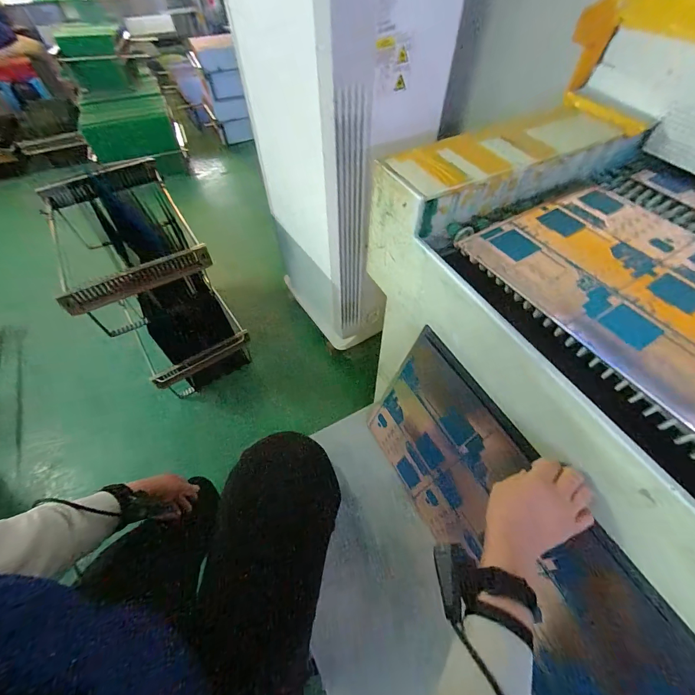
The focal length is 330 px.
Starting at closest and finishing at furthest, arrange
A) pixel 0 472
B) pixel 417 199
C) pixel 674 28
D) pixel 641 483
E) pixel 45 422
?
pixel 641 483
pixel 417 199
pixel 674 28
pixel 0 472
pixel 45 422

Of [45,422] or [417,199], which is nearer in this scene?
[417,199]

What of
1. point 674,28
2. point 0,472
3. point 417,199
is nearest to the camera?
point 417,199

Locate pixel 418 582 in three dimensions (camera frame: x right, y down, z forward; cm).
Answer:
(16.2, 53.8, 75.6)

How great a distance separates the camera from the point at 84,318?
1925mm

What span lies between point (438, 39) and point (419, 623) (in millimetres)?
1654

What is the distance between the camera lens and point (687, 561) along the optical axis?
1.186 feet

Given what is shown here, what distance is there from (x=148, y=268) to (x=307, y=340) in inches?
39.19

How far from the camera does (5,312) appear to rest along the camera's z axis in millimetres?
1771

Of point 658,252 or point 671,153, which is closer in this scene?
point 658,252

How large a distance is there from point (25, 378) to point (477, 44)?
2522 millimetres

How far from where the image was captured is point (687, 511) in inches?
13.20

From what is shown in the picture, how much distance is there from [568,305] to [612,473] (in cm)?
22.6

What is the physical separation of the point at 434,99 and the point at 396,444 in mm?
1273

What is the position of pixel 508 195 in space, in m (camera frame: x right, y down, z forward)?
(0.317, -0.299, 0.650)

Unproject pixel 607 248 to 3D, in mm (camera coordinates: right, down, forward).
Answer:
(438, -166, 554)

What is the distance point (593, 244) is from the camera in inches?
22.02

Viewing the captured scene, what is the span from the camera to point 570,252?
1.789 ft

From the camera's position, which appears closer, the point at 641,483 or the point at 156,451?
the point at 641,483

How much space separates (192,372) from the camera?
1.353m

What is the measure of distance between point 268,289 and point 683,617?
191.6cm

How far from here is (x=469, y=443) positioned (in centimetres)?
60.5

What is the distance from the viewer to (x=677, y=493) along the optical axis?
0.340 meters
